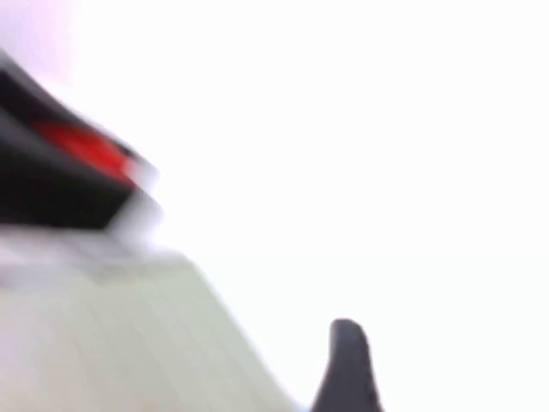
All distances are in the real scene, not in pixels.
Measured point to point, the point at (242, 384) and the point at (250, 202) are twenty-one centimetres apart.
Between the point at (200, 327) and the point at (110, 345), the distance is thirteen centimetres.
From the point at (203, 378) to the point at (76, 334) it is fourteen centimetres.
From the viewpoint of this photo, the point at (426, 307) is fifty-seven centimetres away.
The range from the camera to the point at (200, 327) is sixty-one centimetres.
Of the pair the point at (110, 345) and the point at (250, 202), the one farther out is the point at (250, 202).
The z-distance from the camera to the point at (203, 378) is fifty-six centimetres.
